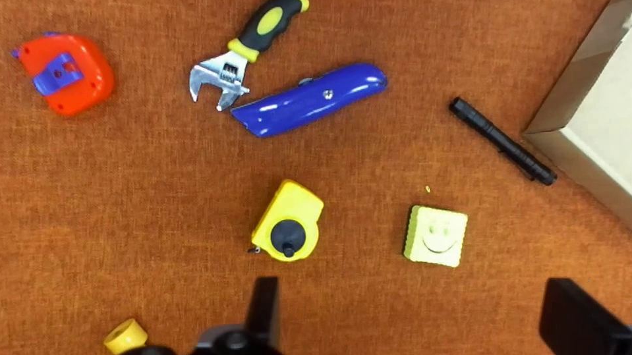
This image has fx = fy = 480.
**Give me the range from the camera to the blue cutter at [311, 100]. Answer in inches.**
Its depth is about 16.0 in.

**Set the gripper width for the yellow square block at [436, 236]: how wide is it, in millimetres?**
Close to 54 mm.

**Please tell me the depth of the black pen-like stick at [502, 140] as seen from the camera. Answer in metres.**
About 0.456 m.

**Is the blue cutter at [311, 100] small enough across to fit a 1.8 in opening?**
yes

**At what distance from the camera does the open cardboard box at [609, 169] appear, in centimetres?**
Roughly 43.3 cm from the viewpoint.

